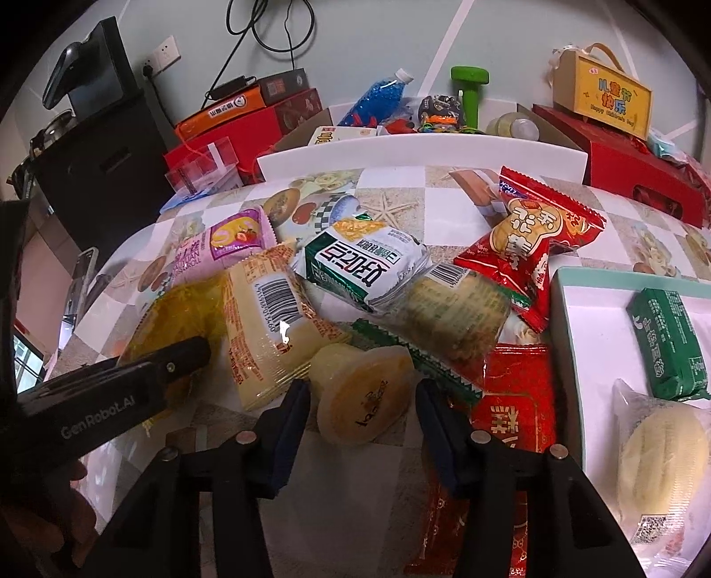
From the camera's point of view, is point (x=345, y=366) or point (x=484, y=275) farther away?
point (x=484, y=275)

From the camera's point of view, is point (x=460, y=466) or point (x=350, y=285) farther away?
point (x=350, y=285)

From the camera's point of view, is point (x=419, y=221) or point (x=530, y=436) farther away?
point (x=419, y=221)

